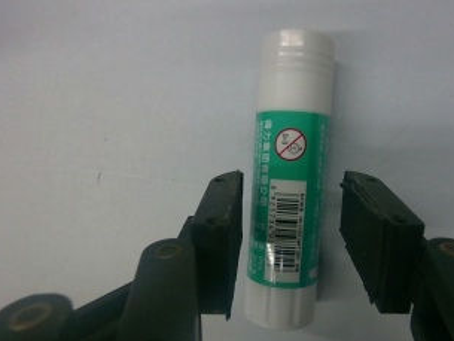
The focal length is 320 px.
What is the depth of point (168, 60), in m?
0.142
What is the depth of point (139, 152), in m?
0.148
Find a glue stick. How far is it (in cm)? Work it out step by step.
Position in the image: (288, 179)
Edges: (279, 330), (300, 30)
Apparent span = √((300 - 279)² + (330 - 30)²) = 301 px
Physical span ≈ 9.7 cm
Distance from the camera = focal length × physical span / apparent span = 320 × 9.7 / 301 = 10.3 cm
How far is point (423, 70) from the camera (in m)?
0.111
